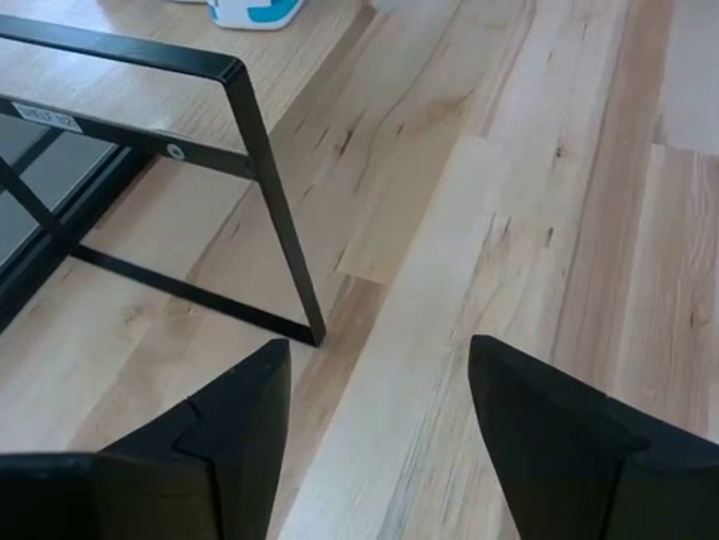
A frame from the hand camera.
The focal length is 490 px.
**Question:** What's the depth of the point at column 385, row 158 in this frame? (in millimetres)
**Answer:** 367 millimetres

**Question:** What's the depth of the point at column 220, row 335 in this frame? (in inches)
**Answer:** 11.5 inches

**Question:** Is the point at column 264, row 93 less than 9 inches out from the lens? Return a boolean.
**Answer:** True

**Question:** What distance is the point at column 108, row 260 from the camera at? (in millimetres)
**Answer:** 330 millimetres

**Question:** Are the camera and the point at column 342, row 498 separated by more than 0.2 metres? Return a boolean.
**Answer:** True

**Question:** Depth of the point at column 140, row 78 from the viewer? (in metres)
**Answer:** 0.196 metres

